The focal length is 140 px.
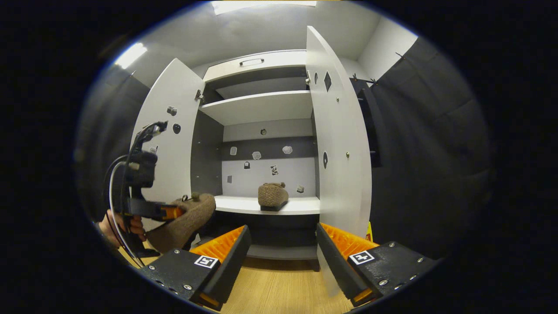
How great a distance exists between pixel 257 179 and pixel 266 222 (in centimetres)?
27.6

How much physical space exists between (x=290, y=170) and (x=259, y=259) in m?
0.54

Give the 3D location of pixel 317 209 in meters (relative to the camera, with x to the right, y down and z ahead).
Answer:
(0.116, 0.176, 0.400)

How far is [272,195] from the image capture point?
1.371 feet

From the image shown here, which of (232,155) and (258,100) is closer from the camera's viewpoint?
(258,100)

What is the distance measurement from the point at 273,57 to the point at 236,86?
243 millimetres

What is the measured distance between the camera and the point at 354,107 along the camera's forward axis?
5.99 inches

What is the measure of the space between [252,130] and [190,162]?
1.398ft

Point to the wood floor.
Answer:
(279,288)

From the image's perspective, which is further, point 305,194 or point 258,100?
point 305,194

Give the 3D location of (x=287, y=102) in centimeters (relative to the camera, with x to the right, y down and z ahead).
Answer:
(3.3, -27.0, 52.8)

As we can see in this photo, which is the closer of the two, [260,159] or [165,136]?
[165,136]

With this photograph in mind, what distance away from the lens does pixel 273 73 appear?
0.49 metres

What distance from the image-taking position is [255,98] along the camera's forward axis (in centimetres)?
46.9

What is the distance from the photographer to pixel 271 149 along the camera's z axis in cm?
75.6

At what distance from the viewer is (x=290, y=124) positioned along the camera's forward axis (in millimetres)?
760

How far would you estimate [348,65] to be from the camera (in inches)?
48.11

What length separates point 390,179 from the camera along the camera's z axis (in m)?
0.65
